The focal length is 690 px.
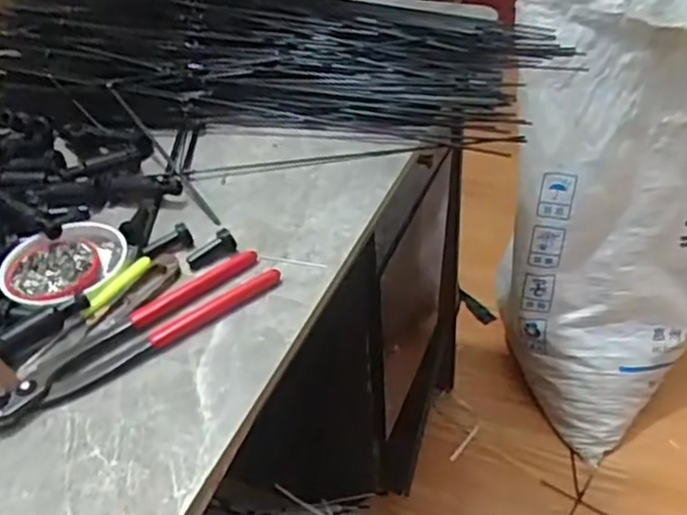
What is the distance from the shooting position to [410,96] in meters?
0.679

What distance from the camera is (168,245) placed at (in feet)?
1.808

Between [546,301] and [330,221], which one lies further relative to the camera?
[546,301]

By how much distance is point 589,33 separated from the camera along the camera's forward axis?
100.4 cm

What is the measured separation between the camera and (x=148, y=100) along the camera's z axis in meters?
0.697

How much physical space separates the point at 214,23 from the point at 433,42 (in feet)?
0.804

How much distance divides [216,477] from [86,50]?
1.780ft

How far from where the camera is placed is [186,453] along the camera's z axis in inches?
15.95

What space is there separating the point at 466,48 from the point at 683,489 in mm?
952

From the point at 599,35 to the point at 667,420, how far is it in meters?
0.775

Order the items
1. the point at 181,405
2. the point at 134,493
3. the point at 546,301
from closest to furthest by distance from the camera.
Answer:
the point at 134,493 → the point at 181,405 → the point at 546,301

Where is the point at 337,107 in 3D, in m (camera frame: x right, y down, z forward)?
(-0.006, -0.147, 0.681)

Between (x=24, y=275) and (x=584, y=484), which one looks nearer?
(x=24, y=275)

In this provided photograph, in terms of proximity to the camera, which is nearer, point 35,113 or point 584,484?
point 35,113

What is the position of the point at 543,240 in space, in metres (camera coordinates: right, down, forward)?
(0.340, -0.029, 1.162)

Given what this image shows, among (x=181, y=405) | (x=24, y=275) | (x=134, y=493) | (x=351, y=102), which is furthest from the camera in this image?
(x=351, y=102)

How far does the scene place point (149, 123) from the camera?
68.7 cm

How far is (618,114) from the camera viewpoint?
3.417 ft

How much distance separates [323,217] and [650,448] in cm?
102.1

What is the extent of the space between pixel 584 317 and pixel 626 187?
0.251m

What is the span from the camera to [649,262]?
46.30 inches

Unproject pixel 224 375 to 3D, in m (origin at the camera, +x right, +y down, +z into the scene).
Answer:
(-0.076, 0.075, 0.445)

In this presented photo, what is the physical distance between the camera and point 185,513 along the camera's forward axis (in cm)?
37.7
